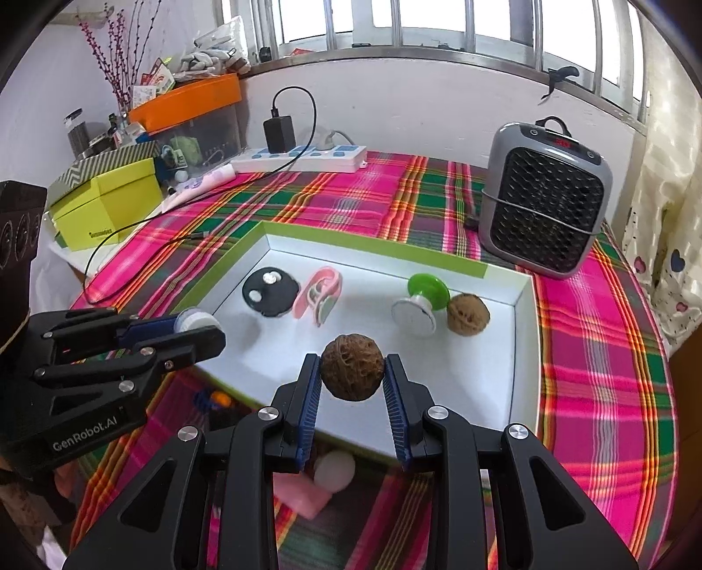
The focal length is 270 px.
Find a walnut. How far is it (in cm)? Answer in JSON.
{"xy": [352, 373], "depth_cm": 10.7}
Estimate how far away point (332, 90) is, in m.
0.45
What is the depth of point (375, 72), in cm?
39.5
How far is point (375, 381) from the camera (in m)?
0.11
